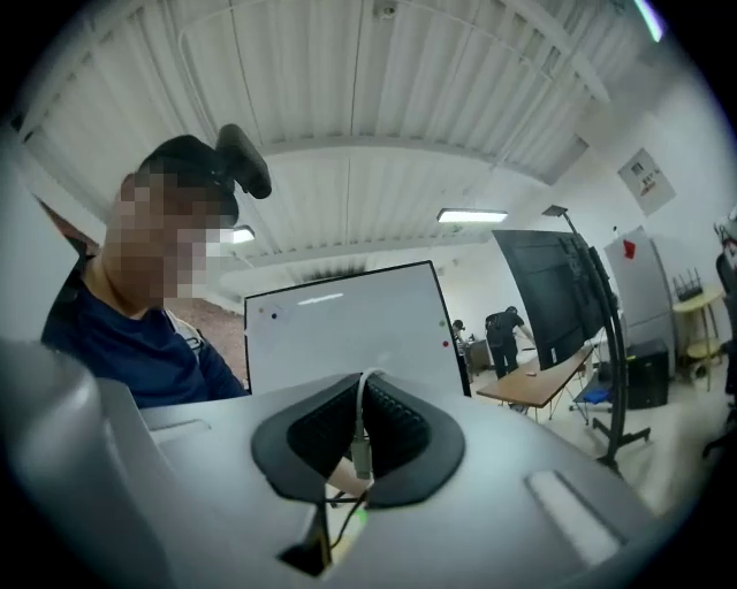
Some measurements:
Question: What's the distance between point <344, 249> and point <241, 270>, in metres?
Answer: 1.81 m

Question: For the log: distance between point <420, 206> and point <483, 252>, in metres?
Answer: 2.13 m

Question: how far away is point <442, 268> from the camera in this shot
In metres, please.
Answer: 4.70 m

Question: Say the depth of point <316, 412>. In metres, please.
Answer: 0.07 m

Question: What's the distance from my viewpoint to point <420, 206>, in metres?
Answer: 2.22 m

